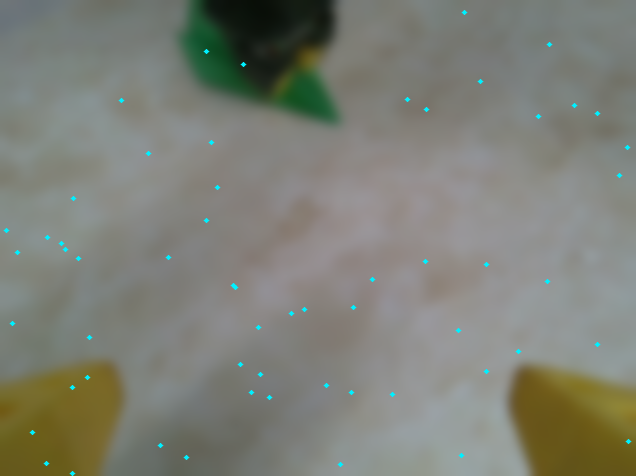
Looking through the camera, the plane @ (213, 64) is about 0.384 meters away.
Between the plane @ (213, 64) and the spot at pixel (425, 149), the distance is 0.221 meters.
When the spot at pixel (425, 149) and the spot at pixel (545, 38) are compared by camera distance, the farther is the spot at pixel (545, 38).
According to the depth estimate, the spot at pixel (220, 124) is 0.363 meters from the camera.
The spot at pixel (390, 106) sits 0.363 meters from the camera.
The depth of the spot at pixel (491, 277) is 0.279 meters.
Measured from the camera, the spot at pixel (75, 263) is 0.302 meters away.
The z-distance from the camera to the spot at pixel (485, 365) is 0.251 meters.
